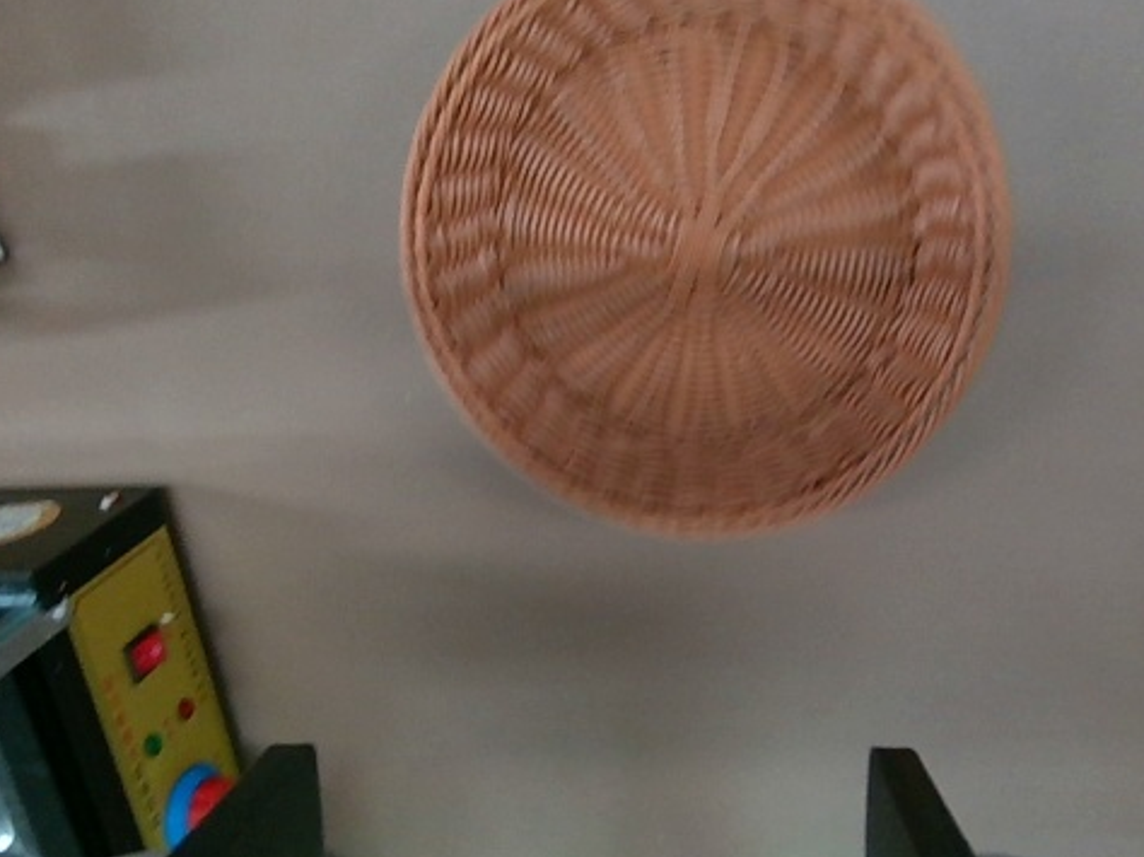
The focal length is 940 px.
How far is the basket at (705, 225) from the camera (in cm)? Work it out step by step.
Real span ≈ 28.7 cm
Edges: (411, 298), (999, 160)
Apparent span = √((999 − 411)² + (298 − 160)²) = 604 px
Distance = focal length × real span / apparent span = 940 × 28.7 / 604 = 44.7 cm
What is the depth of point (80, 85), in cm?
50.2
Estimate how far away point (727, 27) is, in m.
0.448
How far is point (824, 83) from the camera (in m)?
0.453
